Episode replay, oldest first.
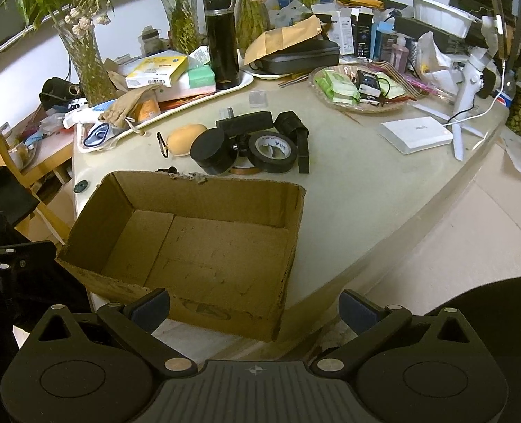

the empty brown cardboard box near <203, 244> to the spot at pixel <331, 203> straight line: 0.171m
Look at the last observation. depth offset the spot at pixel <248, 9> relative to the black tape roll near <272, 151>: 0.210m
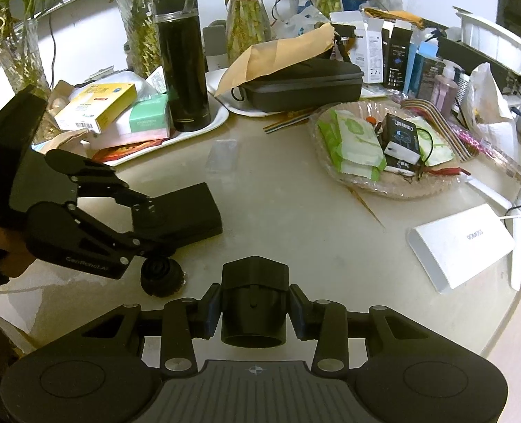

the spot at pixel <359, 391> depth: 0.044m
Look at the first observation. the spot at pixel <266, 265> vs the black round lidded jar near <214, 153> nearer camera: The spot at pixel <266, 265>
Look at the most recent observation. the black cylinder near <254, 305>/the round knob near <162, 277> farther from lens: The round knob
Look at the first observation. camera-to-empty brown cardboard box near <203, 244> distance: 0.292m
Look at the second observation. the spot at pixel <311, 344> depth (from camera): 0.185m
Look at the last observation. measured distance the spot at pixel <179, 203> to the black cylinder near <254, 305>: 0.166m
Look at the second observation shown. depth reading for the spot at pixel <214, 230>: 0.249m
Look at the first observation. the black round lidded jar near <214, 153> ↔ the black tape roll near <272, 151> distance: 0.091m
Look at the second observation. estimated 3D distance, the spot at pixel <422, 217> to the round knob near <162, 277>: 0.290m
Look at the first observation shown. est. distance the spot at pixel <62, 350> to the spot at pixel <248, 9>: 0.827m
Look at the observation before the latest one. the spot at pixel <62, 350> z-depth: 0.047m
